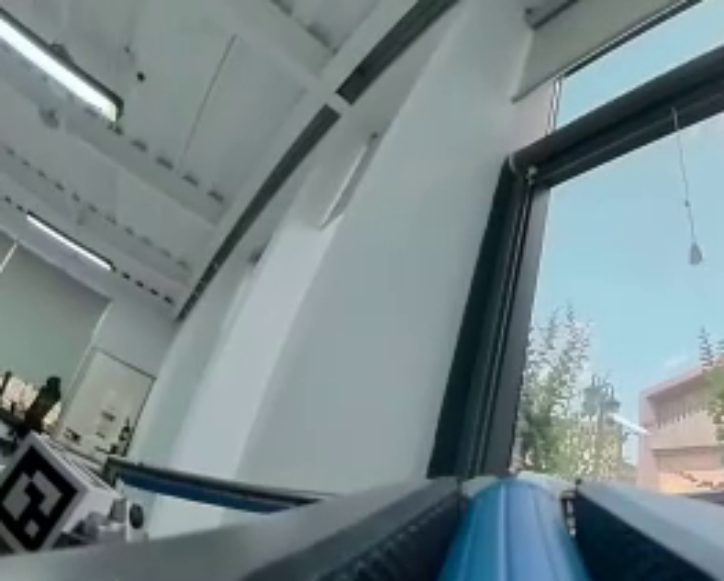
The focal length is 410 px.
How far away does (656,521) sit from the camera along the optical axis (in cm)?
6.2

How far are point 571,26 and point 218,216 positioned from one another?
3.14 metres

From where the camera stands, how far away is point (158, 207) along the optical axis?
139.84 inches

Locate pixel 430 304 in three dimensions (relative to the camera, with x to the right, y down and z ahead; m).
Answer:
(0.106, 0.022, 0.659)

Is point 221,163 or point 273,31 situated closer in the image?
point 273,31

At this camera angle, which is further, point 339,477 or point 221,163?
point 221,163

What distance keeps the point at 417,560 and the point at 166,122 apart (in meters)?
3.36

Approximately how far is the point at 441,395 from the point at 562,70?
758mm

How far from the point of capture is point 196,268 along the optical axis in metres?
4.13

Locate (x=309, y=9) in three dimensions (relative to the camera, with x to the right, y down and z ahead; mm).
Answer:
(-320, -1276, 1793)

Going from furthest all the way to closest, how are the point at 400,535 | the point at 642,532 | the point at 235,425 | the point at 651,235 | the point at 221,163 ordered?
the point at 221,163, the point at 235,425, the point at 651,235, the point at 400,535, the point at 642,532

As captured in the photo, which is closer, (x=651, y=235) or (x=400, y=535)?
(x=400, y=535)

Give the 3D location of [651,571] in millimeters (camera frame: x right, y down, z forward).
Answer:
(50, 56, 57)

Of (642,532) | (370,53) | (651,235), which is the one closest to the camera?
(642,532)

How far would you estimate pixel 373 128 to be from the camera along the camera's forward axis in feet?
6.03

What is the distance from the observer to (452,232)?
723mm

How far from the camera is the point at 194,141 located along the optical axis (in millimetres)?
2967

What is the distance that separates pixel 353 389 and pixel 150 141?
3.31 meters

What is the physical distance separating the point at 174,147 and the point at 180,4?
48.64 inches

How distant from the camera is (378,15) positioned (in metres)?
1.47

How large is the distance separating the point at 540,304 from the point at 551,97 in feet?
2.10

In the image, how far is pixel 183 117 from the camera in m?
2.78

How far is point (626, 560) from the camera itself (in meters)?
0.07
